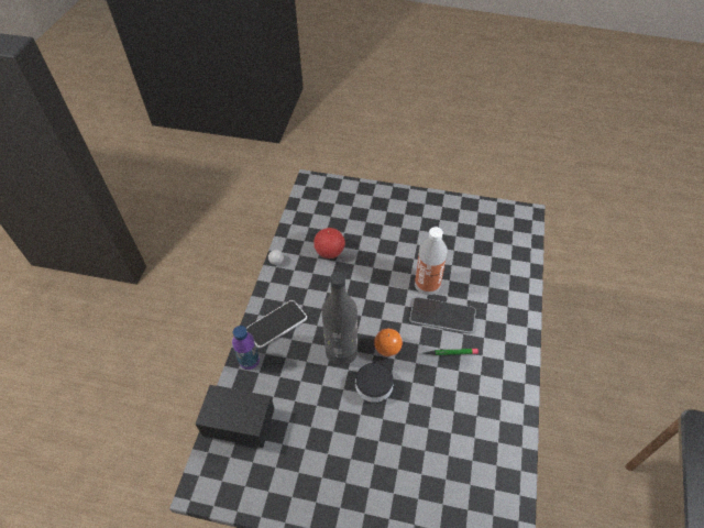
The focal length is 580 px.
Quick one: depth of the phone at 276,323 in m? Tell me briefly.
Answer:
Estimated at 1.43 m.
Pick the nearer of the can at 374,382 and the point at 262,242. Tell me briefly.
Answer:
The can at 374,382 is the nearer one.
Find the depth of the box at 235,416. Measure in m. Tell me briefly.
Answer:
About 1.22 m from the camera.
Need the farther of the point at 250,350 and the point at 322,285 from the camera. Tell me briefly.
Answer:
That's the point at 322,285.
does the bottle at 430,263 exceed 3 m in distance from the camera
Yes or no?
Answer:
no
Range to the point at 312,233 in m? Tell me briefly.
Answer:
1.61 m from the camera.
